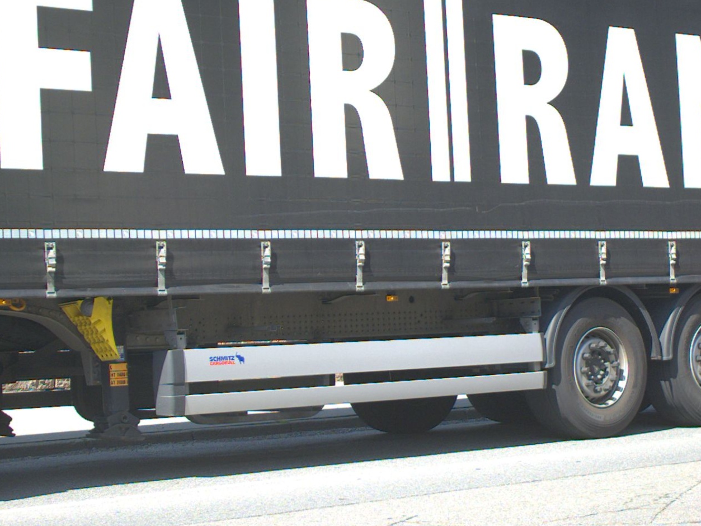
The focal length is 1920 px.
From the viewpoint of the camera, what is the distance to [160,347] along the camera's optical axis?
12243 mm

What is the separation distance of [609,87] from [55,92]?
15.3ft

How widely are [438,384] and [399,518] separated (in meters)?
2.99

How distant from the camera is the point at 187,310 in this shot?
40.1ft

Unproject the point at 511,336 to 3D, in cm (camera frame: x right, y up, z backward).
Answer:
(119, -54, -1424)

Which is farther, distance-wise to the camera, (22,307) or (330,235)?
(330,235)

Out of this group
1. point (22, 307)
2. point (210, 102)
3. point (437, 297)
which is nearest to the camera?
point (22, 307)

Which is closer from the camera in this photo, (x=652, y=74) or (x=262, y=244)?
(x=262, y=244)

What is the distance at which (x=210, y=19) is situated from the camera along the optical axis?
11913 mm

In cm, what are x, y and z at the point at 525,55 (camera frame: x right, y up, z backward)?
(125, 146, -1367)

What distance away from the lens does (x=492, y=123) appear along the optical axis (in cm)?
1345

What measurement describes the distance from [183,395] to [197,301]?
138cm

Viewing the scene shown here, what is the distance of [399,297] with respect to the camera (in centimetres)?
1352

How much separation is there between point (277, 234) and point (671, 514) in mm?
3177

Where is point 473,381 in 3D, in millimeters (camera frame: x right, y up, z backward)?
(994, -950, -15515)

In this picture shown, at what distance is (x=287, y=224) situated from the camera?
12.0m

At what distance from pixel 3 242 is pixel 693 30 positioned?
6.35 meters

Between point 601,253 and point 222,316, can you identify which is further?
point 601,253

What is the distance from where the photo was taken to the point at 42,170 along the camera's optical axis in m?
11.1

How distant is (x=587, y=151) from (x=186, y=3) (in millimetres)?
3584

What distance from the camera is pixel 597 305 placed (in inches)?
560

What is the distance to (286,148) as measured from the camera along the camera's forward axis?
40.1ft

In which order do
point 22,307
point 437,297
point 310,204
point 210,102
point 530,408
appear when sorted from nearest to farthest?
point 22,307, point 210,102, point 310,204, point 437,297, point 530,408
